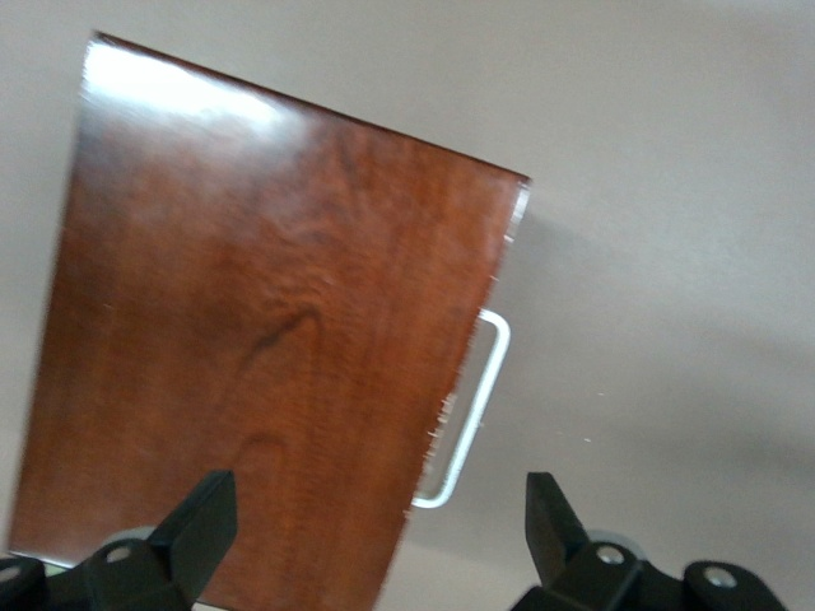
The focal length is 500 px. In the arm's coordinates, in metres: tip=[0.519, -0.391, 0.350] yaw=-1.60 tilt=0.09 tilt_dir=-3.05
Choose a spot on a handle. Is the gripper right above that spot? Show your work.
Handle: at (502, 327)
Going straight down, the gripper lands at: (392, 368)
Error right in the image ≈ 0.110 m
Error up in the image ≈ -0.022 m (as if seen from straight overhead; perspective puts the point's pixel above the landing spot)
Image right, in the arm's axes = (cos(yaw), sin(yaw)) = (cos(-1.60), sin(-1.60)) = (-0.029, -1.000)
Image up, in the arm's axes = (-sin(yaw), cos(yaw)) = (1.000, -0.029)
Move = error right · image right + error up · image up = 0.110 · (-0.029, -1.000) + (-0.022) · (1.000, -0.029) = (-0.025, -0.109) m
Goal = tip + move = (0.519, -0.391) + (-0.025, -0.109) = (0.494, -0.500) m
Length of the move = √((-0.025)² + (-0.109)²) = 0.112 m
Lined up (within 0.02 m)? 0.112 ≥ 0.02, so no
